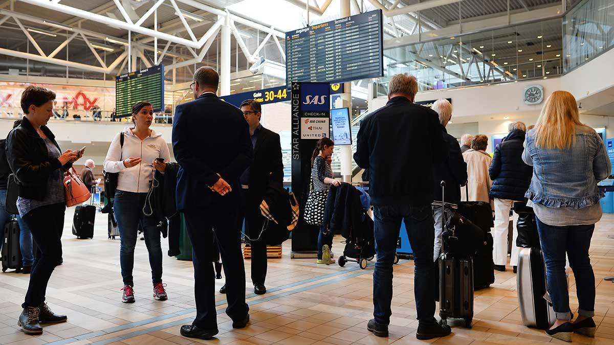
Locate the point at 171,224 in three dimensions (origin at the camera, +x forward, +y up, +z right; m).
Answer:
(4.45, -0.46, -1.20)

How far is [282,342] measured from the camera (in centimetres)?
314

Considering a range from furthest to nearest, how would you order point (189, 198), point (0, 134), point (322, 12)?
1. point (0, 134)
2. point (322, 12)
3. point (189, 198)

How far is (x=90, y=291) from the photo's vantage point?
4.73m

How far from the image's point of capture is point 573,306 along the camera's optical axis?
4020 millimetres

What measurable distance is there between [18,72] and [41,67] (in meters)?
1.22

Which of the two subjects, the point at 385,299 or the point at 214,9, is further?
the point at 214,9

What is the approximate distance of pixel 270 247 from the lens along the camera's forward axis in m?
6.92

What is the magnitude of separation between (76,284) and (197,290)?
2.52 metres

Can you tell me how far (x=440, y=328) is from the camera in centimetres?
322

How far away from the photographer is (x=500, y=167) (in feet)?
17.3

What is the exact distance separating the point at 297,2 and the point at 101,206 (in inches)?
410

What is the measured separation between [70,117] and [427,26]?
16898mm

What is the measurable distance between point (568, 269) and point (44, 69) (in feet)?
93.9

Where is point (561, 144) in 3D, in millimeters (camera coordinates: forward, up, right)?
(3105, 173, 1564)

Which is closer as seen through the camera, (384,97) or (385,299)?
(385,299)

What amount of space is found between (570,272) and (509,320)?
7.63ft

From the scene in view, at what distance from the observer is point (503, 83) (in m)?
16.2

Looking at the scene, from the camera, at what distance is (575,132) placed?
10.3 feet

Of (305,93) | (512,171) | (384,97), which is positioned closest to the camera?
(512,171)

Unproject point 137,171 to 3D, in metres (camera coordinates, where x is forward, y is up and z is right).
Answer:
(4.20, 0.01, -1.41)

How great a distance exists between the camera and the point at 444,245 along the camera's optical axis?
11.8 ft
